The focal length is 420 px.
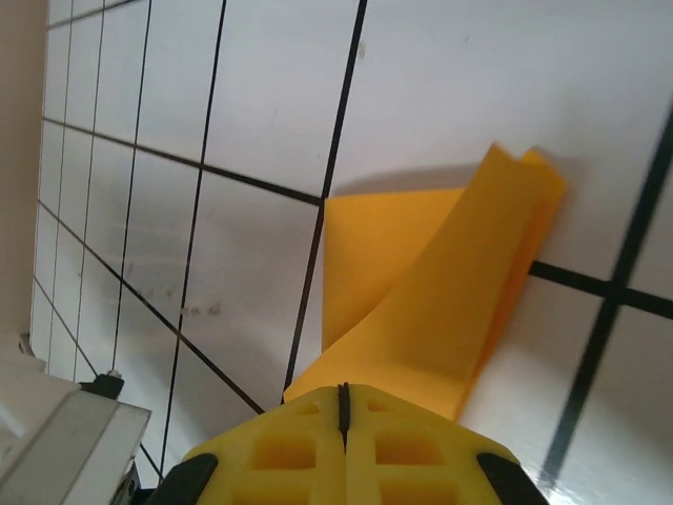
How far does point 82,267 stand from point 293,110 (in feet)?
1.032

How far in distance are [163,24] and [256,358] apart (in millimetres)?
217

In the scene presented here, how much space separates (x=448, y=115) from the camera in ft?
0.404

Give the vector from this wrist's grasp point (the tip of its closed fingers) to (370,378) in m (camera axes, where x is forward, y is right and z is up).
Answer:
(0.040, 0.009, -0.005)

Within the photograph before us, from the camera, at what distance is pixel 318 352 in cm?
16.3

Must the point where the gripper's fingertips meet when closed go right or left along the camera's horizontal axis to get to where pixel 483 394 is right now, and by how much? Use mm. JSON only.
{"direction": "right", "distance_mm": 39}

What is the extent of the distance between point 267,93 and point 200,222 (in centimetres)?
8.3

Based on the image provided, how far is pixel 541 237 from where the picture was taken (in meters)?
0.105

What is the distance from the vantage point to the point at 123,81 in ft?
1.011

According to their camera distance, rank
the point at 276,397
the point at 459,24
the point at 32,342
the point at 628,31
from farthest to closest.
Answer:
1. the point at 32,342
2. the point at 276,397
3. the point at 459,24
4. the point at 628,31

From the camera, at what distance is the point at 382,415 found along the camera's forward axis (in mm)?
76

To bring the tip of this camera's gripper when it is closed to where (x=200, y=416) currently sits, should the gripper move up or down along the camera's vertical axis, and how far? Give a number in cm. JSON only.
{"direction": "down", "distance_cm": 5.4}

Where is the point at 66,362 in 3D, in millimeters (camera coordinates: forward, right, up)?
(431, -283, -111)

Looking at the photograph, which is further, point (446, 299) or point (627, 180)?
point (446, 299)

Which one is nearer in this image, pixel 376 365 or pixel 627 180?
pixel 627 180

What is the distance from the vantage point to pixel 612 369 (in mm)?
95

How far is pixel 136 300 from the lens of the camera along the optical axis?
0.294 meters

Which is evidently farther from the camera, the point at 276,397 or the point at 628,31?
the point at 276,397

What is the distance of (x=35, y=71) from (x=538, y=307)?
638 millimetres

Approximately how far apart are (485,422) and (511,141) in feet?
0.255

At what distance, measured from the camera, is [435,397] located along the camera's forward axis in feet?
0.395

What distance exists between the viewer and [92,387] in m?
0.118

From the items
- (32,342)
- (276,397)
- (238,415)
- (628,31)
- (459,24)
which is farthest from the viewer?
(32,342)

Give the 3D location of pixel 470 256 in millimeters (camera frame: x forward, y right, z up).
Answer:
(108, 35, 0)

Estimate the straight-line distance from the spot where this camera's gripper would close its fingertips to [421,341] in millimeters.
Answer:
37

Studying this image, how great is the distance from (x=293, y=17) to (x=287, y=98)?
33mm

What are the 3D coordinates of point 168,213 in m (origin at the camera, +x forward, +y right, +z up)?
(0.256, -0.103, 0.027)
